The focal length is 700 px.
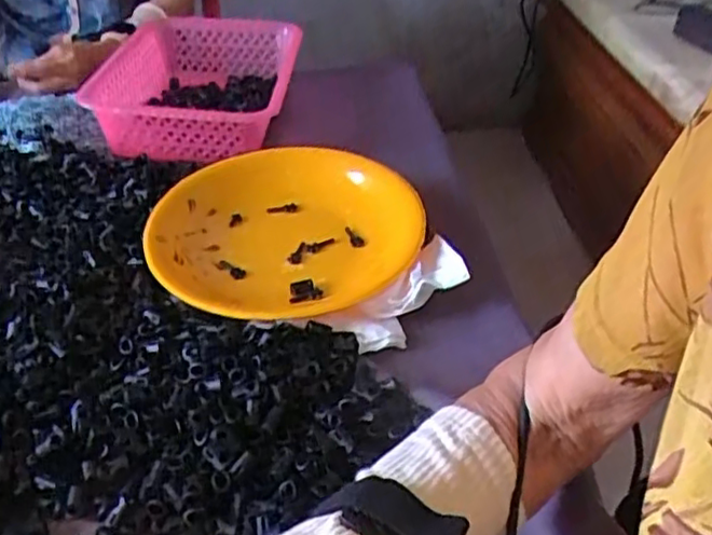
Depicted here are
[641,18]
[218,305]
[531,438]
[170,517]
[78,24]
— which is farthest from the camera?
[641,18]

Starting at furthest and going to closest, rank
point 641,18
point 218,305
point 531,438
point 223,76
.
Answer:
point 641,18 > point 223,76 > point 218,305 > point 531,438

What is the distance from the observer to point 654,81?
1.229 m

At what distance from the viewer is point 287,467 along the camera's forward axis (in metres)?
0.443

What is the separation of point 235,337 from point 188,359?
0.037 m

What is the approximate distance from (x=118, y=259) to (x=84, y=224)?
6.1 cm

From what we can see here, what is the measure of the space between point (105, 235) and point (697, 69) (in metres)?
0.982

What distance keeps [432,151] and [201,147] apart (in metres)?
0.852

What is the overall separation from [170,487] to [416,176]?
1193 mm

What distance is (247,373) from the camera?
1.614 ft

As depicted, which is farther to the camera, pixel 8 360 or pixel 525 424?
pixel 8 360

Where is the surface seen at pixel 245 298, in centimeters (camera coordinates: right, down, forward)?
(-9.3, 2.6, 59.0)

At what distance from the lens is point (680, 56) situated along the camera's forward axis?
1227 mm

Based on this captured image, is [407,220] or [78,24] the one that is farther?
[78,24]

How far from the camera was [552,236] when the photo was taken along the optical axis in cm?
183.5

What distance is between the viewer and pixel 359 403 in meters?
0.489

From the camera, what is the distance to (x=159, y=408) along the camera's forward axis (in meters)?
0.470

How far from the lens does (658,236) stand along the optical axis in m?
0.284

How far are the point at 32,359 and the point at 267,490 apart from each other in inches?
7.81

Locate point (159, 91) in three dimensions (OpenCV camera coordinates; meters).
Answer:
(-0.266, -0.238, 0.948)

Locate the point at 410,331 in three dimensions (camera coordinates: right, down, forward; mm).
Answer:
(45, 52, 575)

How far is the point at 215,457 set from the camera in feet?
1.443

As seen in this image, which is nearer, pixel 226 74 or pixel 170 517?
pixel 170 517
